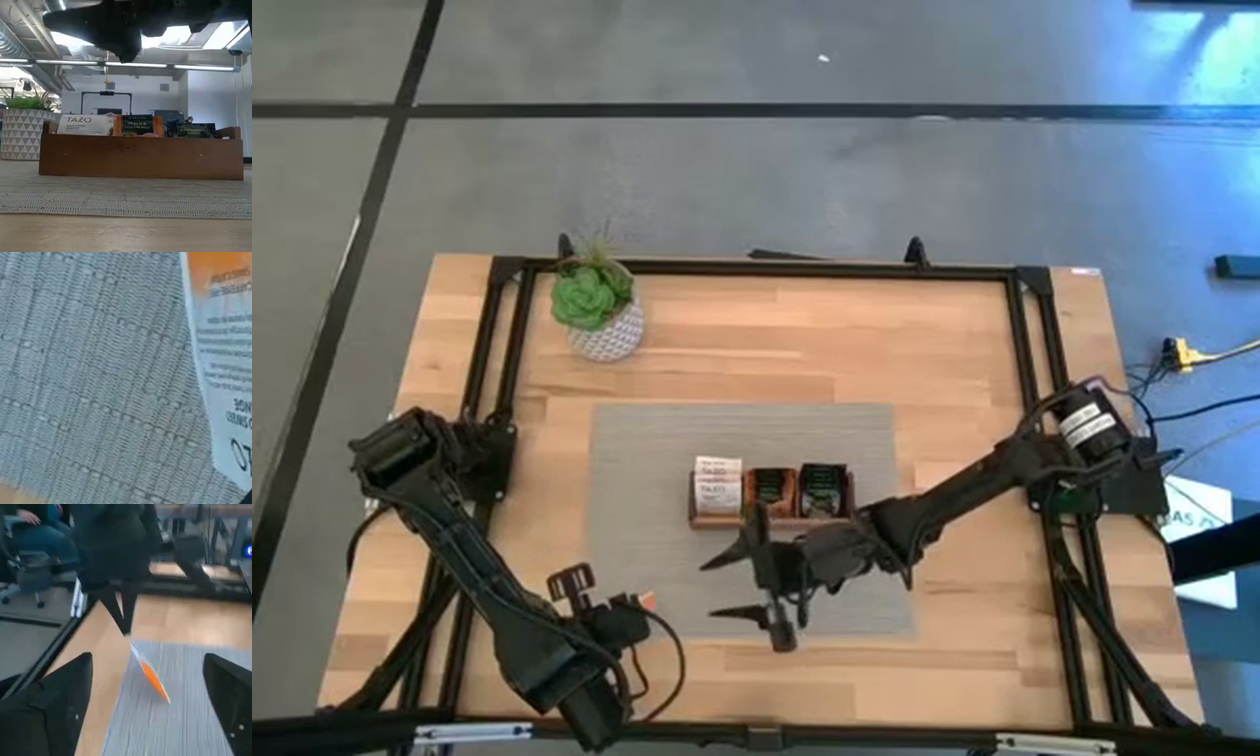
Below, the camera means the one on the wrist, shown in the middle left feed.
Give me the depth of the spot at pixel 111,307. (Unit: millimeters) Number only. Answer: 183
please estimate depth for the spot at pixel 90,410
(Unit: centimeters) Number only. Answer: 19.1
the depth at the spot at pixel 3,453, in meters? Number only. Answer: 0.204
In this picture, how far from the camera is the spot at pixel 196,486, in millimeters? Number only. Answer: 182
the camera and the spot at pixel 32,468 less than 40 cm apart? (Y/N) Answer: Y
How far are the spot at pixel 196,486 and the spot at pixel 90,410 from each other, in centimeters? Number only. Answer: 4.9
